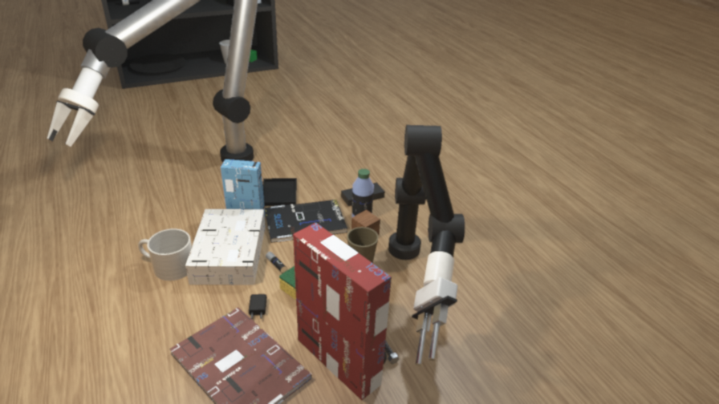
the bottle at pixel (362, 193) to the book at pixel (240, 362) dist (meters): 0.53
distance from the battery at pixel (276, 262) to the box at pixel (226, 248) (meters): 0.12
the box at pixel (226, 248) depth from viewpoint (meters): 1.21
estimated depth of the battery at pixel (276, 262) (meters): 1.24
nearer of the surface at (182, 44) and the book at pixel (240, 362): book at pixel (240, 362)
